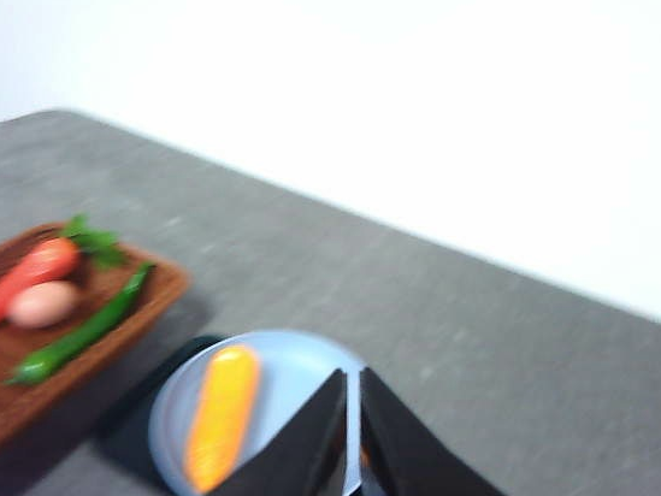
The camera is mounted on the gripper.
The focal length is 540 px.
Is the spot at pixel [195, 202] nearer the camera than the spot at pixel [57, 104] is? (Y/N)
Y.
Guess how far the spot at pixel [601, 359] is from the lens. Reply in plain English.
The z-distance from the camera to the spot at pixel [601, 359] is 64.7 cm.
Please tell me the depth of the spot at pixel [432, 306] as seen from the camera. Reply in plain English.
Looking through the camera, the spot at pixel [432, 306] is about 69.2 cm away.
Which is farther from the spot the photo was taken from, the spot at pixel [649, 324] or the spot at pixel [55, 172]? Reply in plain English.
From the camera's viewpoint, the farther of the spot at pixel [649, 324] and the spot at pixel [55, 172] is the spot at pixel [55, 172].
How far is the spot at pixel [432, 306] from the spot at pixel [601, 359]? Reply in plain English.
Measured point to point, the spot at pixel [432, 306] and the spot at pixel [601, 359] are 21.0 cm apart.
